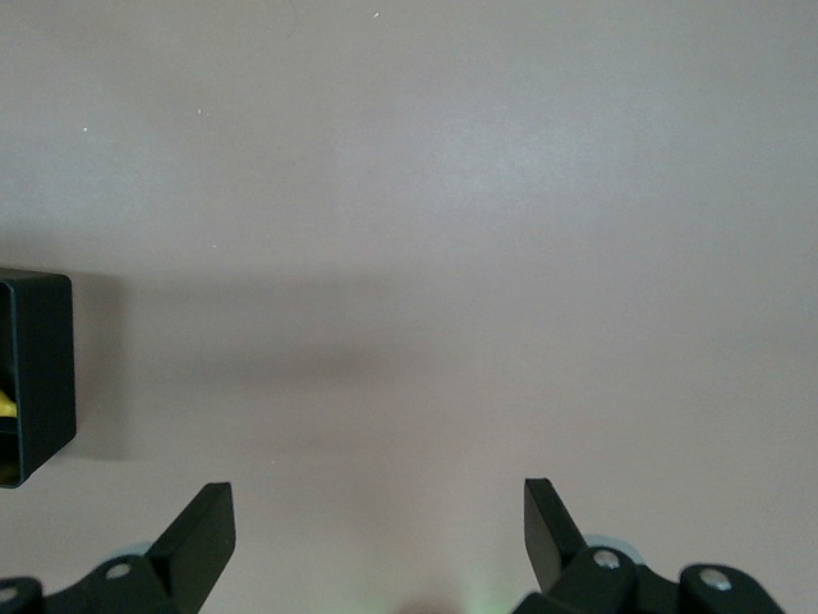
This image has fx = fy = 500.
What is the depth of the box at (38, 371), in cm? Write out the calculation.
Real span ≈ 22.9 cm
Endpoints: (38, 271), (38, 468)
Apparent span = 468 - 271 = 197 px
Depth = focal length × real span / apparent span = 500 × 22.9 / 197 = 58.1 cm
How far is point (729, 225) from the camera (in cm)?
58.1
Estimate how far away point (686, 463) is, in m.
0.640
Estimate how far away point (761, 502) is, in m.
0.647
